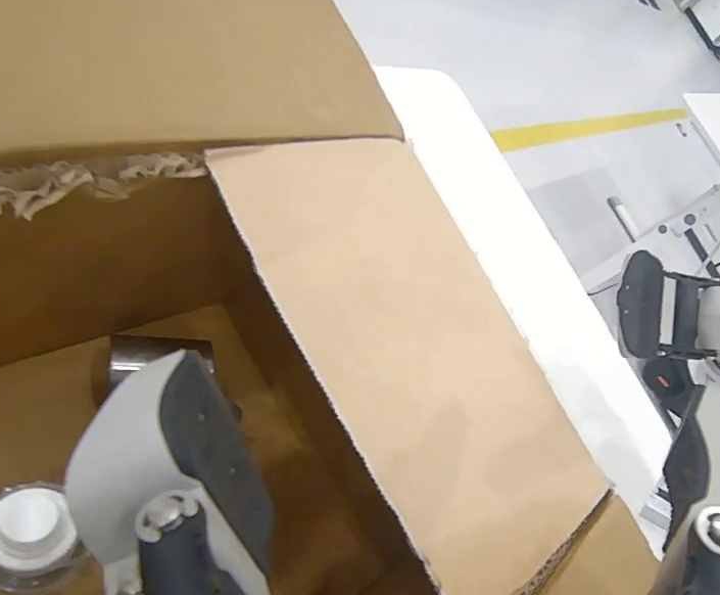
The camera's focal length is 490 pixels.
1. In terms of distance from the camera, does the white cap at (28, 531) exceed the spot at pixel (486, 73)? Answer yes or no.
no
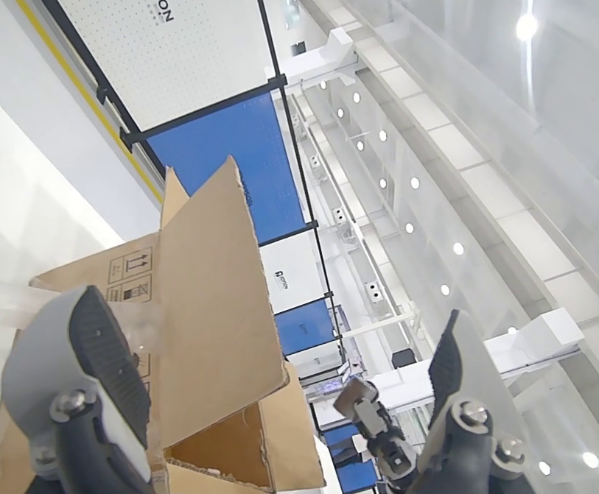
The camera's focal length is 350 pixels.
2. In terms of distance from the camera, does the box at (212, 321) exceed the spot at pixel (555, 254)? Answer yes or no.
no
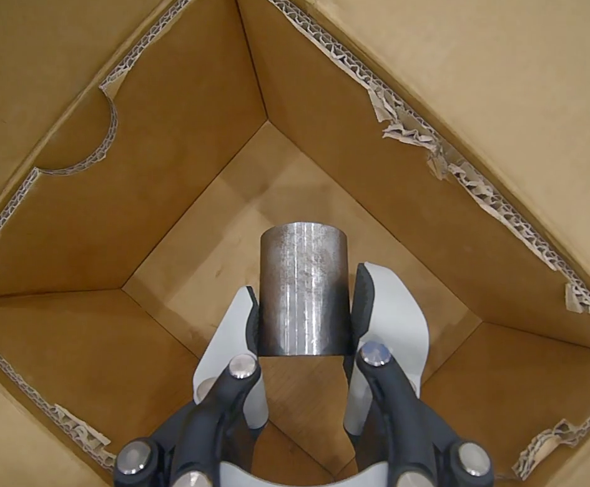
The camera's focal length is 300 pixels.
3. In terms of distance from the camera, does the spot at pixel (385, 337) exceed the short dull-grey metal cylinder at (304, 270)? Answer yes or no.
no
